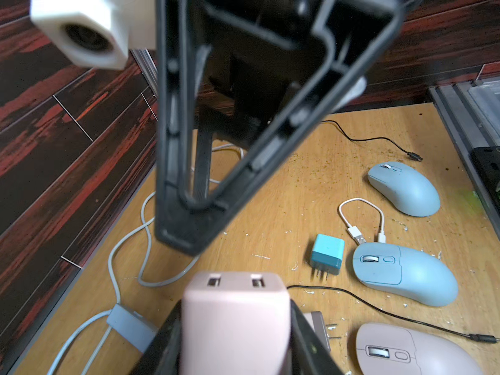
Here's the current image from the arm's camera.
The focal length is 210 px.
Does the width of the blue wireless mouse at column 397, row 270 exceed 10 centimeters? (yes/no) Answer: no
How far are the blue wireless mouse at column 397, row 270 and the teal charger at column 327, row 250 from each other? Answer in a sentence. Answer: The distance of the blue wireless mouse at column 397, row 270 from the teal charger at column 327, row 250 is about 8 centimeters.
